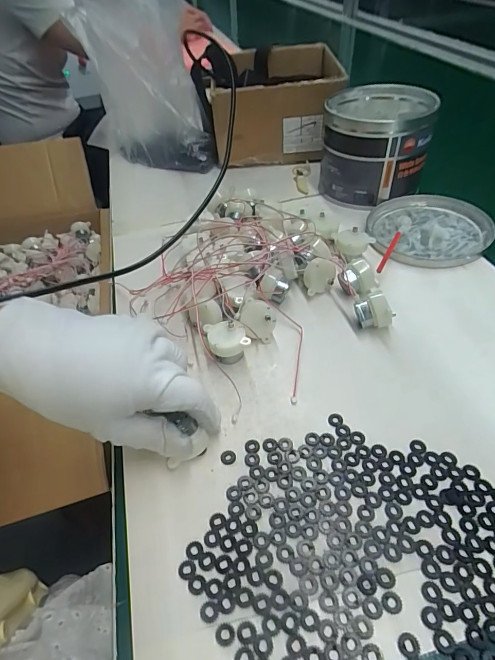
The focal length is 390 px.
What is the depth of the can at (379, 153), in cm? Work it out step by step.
Edge pixels: (374, 84), (374, 207)
True size ≈ 15.6 cm
Apparent size = 207 − 84 = 123 px
Distance from the camera = focal length × true size / apparent size = 390 × 15.6 / 123 = 49.5 cm
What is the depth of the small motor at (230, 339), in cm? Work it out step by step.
Edge pixels: (205, 342), (251, 342)
True size ≈ 3.9 cm
Apparent size = 251 − 205 = 46 px
Distance from the camera = focal length × true size / apparent size = 390 × 3.9 / 46 = 33.1 cm
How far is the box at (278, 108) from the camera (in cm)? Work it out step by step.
Edge pixels: (211, 87), (345, 87)
True size ≈ 21.1 cm
Apparent size = 345 − 211 = 134 px
Distance from the camera = focal length × true size / apparent size = 390 × 21.1 / 134 = 61.4 cm
